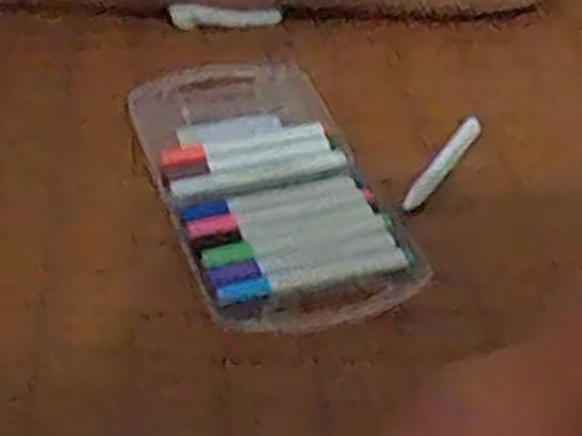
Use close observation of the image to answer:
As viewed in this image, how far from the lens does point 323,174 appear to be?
622mm

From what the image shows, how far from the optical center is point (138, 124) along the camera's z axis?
63.7 cm

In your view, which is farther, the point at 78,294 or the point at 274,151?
the point at 274,151

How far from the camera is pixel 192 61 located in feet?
2.274

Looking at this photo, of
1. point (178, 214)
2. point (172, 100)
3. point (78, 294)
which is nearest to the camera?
point (78, 294)

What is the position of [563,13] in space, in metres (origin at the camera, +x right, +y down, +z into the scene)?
(0.235, -0.178, 0.781)

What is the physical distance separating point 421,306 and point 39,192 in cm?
26.1

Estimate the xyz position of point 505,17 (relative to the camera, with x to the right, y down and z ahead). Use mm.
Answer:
(190, -179, 794)

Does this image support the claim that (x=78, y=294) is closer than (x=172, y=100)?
Yes

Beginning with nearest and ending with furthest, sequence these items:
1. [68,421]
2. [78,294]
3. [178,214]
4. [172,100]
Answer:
[68,421]
[78,294]
[178,214]
[172,100]

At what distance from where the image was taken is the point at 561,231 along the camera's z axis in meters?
0.578

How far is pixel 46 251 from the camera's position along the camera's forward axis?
541 mm

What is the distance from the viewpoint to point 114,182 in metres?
0.589

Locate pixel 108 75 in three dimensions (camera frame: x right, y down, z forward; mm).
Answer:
(-141, -110, 667)

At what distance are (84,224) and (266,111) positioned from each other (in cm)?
18.1

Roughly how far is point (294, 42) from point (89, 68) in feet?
0.578

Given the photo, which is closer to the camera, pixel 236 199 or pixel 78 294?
pixel 78 294

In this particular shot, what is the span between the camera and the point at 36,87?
64.6 centimetres

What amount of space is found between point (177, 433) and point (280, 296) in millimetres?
108

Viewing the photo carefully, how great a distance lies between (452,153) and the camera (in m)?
0.651

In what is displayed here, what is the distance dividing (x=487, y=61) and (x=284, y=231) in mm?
274

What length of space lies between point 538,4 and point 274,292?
16.64 inches

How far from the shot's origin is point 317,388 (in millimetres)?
487
